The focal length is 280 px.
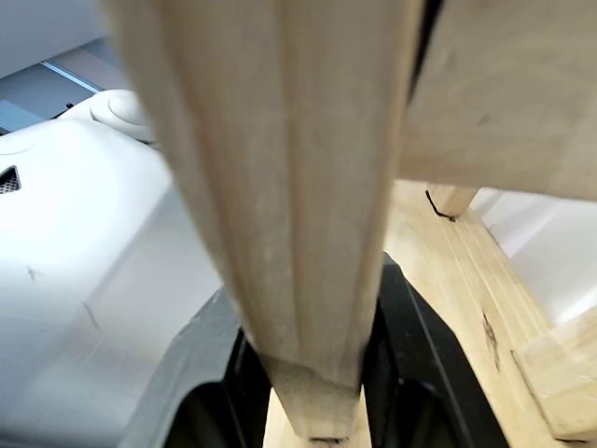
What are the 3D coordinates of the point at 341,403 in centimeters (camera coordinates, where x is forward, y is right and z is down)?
(7.7, 0.9, 4.5)

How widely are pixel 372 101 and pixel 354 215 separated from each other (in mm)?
16

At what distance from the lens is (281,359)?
0.063 meters

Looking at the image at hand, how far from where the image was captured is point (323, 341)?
58mm

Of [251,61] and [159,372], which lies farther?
[159,372]

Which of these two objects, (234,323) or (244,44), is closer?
(244,44)

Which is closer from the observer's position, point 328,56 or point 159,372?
point 328,56

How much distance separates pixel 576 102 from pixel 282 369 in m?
0.068

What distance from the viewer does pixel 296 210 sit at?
0.043 meters

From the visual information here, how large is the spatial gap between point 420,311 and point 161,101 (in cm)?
5.9

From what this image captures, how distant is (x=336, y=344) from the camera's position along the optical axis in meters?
0.059

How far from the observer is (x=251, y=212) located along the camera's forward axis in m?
0.044

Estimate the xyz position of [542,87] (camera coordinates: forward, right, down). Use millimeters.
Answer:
(34, 29, -18)

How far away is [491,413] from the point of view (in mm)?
48

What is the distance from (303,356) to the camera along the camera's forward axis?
0.061 m

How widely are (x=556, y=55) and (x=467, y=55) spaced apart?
0.44 inches

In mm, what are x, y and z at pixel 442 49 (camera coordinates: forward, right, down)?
(32, 15, -21)

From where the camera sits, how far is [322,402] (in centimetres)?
7.6

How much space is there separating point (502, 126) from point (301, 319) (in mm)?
45

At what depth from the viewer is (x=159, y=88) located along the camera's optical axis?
0.034 metres

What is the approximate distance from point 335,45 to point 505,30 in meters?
0.019
